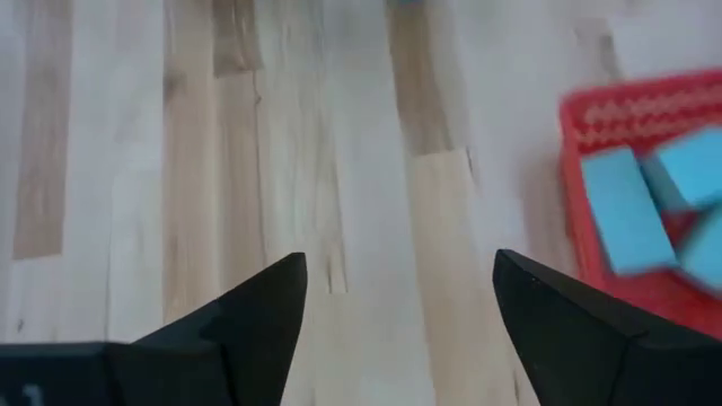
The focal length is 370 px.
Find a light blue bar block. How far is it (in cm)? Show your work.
Pixel: (633, 236)
Edge pixels: (603, 152), (646, 270)
Apparent size = √((646 - 603)² + (270 - 152)²) = 126 px
Real size ≈ 6.2 cm
Depth = focal length × real size / apparent size = 370 × 6.2 / 126 = 18.2 cm
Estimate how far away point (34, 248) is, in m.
0.277
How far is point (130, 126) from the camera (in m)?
0.278
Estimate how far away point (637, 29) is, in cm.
21.3
